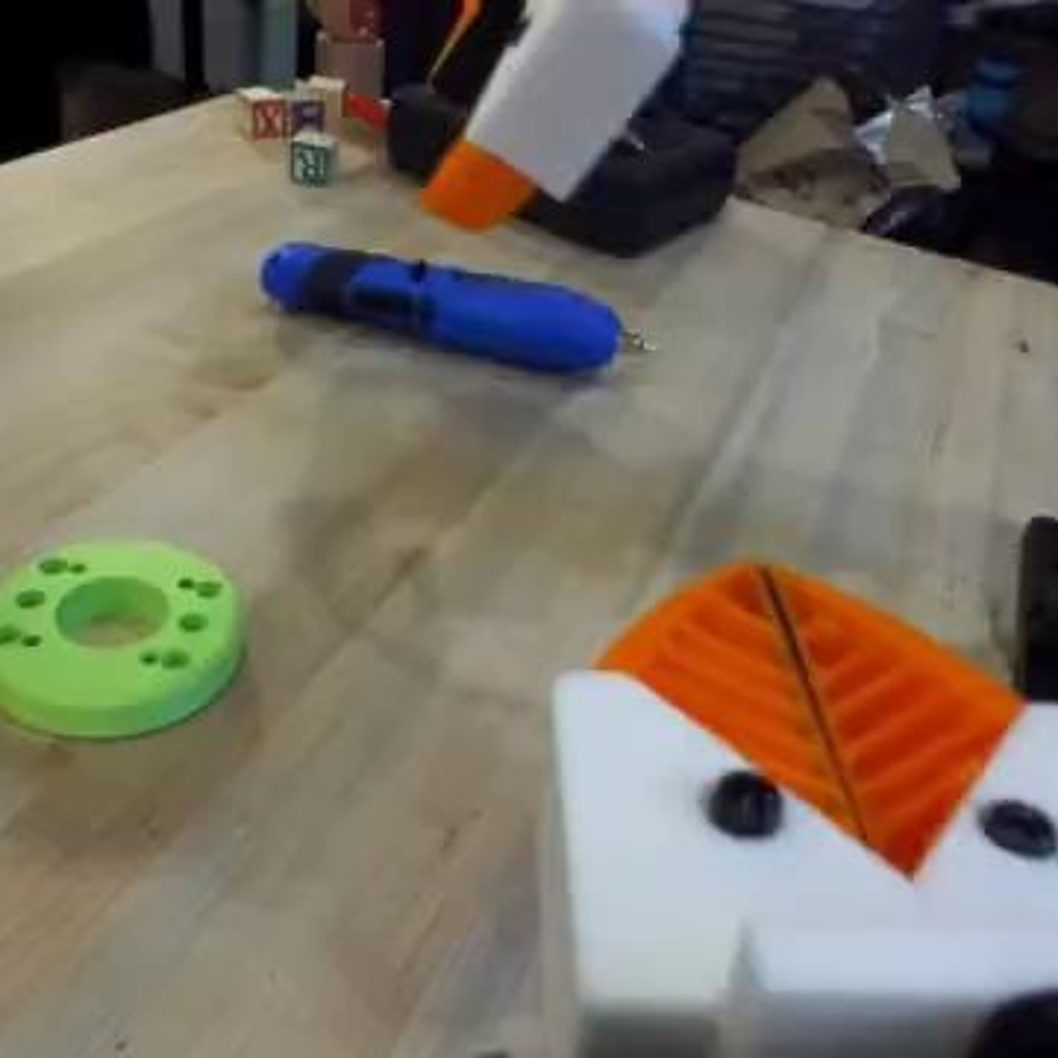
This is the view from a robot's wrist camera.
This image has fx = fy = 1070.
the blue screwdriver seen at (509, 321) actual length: 23 cm.
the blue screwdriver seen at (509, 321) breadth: 4 cm.
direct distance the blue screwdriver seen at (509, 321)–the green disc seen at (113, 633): 29 cm.
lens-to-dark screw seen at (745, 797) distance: 11 cm.
